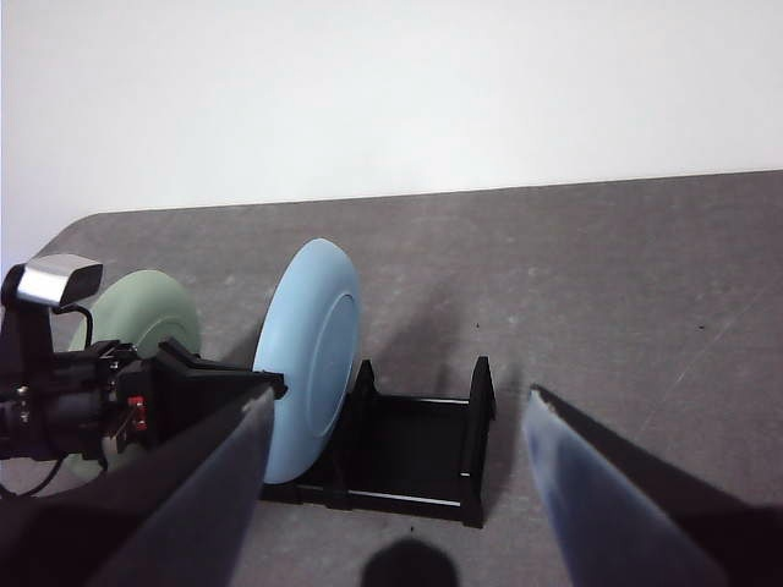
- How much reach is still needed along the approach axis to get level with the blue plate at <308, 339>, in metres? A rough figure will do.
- 0.23 metres
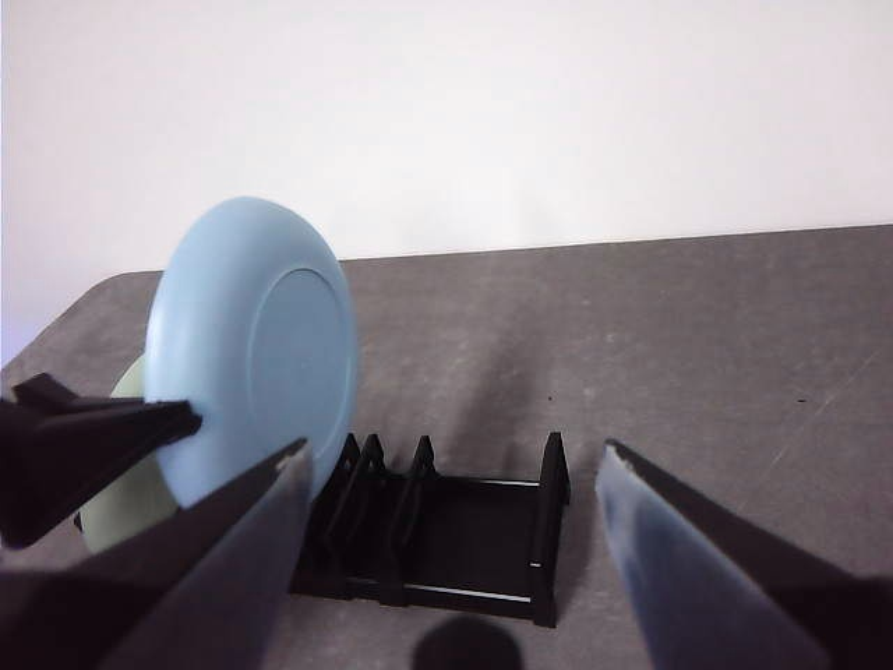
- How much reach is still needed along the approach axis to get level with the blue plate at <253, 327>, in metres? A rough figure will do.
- 0.20 metres
